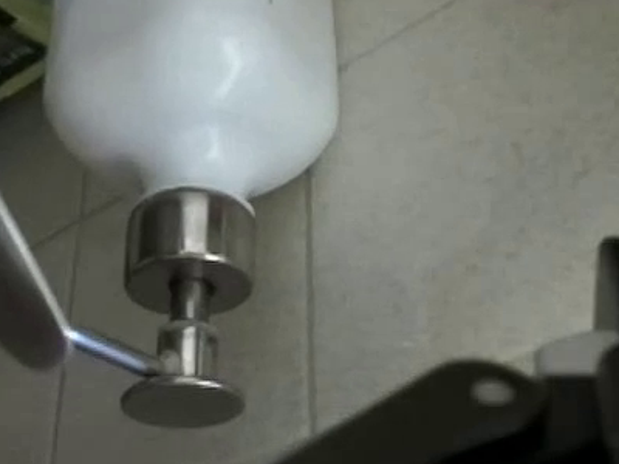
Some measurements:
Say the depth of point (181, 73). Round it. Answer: Point (181, 73) sits about 28 centimeters away.
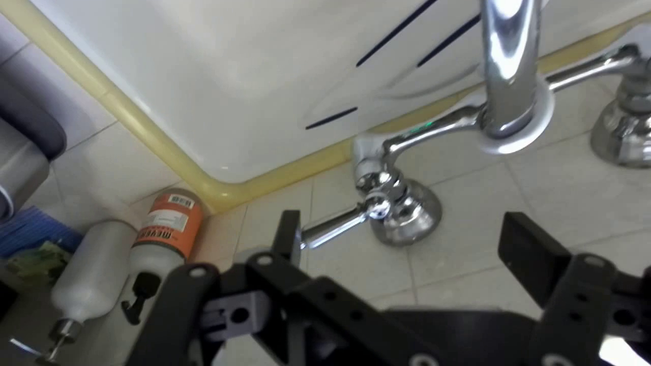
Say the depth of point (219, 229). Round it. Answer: Point (219, 229) sits about 52 centimeters away.
